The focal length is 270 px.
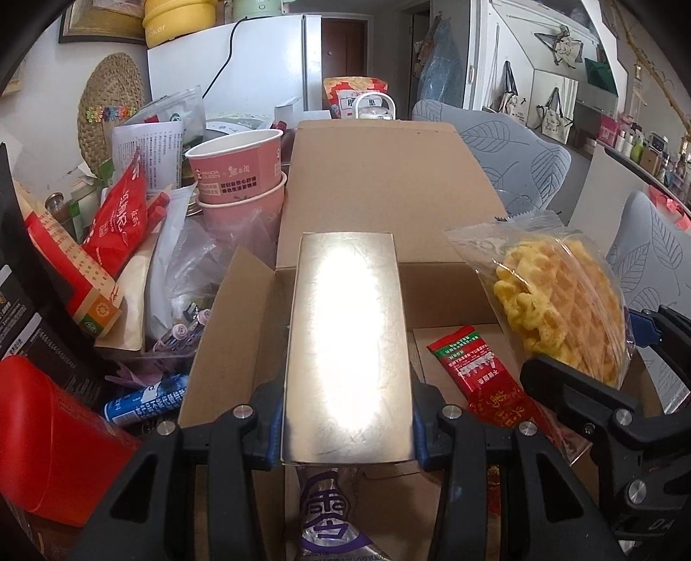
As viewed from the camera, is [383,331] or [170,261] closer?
[383,331]

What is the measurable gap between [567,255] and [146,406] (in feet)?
1.01

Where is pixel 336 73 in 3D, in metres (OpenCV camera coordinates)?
(-0.105, -2.816, 2.557)

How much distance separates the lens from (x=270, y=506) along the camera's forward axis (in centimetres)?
11.3

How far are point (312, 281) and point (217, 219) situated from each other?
129 mm

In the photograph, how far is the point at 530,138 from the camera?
1.180 ft

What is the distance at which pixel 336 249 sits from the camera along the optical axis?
0.12 meters

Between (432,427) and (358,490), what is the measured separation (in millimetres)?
129

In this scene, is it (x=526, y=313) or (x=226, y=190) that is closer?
(x=526, y=313)

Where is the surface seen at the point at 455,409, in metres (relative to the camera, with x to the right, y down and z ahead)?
(0.037, 0.038, 0.075)

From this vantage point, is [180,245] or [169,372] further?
[169,372]

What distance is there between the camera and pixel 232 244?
17.5cm

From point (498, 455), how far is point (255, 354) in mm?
127

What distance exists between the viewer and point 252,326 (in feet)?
0.48

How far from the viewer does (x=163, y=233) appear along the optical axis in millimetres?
195

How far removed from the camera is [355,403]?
0.08 meters

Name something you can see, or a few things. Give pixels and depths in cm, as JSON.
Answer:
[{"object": "red sachet", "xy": [471, 367], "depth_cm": 21.4}, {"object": "gold box", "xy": [348, 345], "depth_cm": 9.2}, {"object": "open cardboard carton", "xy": [389, 190], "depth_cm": 23.8}]

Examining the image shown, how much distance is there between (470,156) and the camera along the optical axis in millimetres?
276
